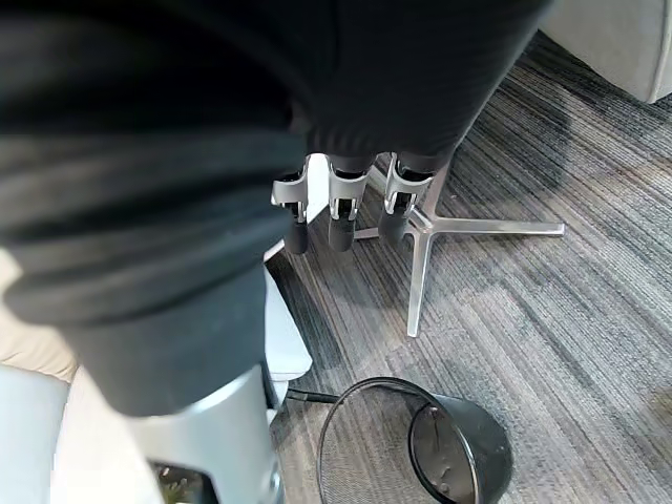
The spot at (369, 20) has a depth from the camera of 4.7 centimetres.
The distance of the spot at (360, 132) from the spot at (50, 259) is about 6.1 centimetres.
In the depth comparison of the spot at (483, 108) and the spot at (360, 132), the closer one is the spot at (360, 132).
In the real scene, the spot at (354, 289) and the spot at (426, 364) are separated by 26.6 centimetres, point to point.
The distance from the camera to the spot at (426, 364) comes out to 64.5 centimetres.
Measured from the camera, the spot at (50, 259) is 4.8 centimetres away.
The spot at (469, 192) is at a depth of 67.1 centimetres.
